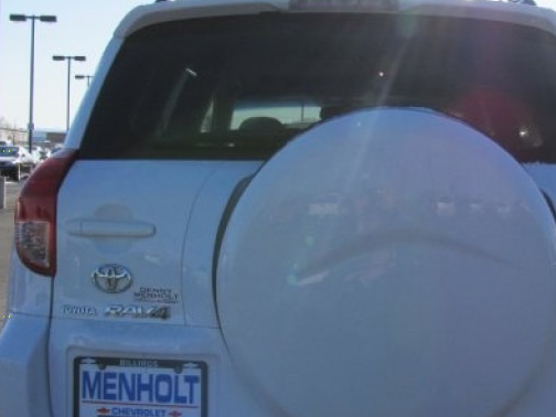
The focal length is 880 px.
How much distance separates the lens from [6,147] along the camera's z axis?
49.6 metres

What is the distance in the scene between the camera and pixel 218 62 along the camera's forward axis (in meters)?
3.08

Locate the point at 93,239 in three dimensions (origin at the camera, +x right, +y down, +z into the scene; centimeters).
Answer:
(-54, 9, 263)

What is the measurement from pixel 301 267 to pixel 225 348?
364 millimetres

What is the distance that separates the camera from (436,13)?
2850 mm

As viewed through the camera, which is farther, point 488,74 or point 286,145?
point 488,74

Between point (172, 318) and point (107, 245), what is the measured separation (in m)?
0.29

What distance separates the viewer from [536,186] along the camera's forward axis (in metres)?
2.42

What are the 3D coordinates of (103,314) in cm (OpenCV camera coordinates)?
(-50, 31, 262)

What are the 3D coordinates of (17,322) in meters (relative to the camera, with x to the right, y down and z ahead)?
(-0.78, 0.34, 2.73)

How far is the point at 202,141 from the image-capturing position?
311 centimetres

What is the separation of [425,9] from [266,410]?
4.48 ft

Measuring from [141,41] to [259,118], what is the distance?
600 millimetres

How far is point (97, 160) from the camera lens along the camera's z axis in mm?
2787

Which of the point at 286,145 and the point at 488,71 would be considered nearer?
the point at 286,145

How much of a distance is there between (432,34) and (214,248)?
3.52ft

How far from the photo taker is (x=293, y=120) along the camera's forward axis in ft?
12.0

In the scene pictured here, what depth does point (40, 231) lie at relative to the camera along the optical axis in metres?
2.72

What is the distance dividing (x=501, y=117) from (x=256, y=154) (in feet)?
3.00

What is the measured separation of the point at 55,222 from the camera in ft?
8.82
